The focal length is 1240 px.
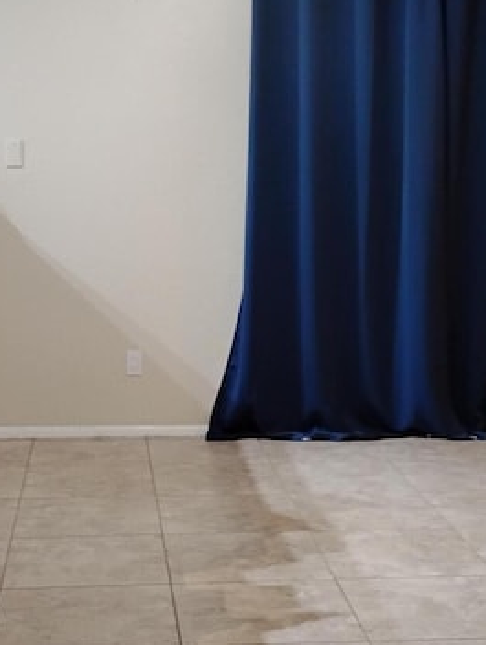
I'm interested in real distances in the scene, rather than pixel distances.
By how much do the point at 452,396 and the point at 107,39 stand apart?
6.82ft

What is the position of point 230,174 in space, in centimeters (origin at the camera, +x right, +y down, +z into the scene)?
(-5, -61, 533)

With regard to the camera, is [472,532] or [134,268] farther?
[134,268]

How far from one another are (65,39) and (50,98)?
0.24 m

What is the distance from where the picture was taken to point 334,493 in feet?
14.9

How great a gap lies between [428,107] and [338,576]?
2.28m

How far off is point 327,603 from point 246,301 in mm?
2061

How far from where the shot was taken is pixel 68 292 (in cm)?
534

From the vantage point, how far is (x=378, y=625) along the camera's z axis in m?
3.24

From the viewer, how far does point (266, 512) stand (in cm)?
431

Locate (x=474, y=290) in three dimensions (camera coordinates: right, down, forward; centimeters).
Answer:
(99, -13, 535)

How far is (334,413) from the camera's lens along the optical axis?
5.34m

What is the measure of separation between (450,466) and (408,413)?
452mm

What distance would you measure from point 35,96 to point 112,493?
5.67 ft

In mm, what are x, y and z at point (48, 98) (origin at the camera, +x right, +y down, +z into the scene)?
(-793, -906, 5204)

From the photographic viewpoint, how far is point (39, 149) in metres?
5.23

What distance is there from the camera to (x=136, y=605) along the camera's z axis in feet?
11.0

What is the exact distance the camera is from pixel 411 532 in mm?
4088

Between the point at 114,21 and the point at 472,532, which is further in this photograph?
the point at 114,21

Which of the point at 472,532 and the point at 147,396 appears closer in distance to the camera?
the point at 472,532

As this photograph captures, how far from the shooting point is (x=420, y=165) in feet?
17.0
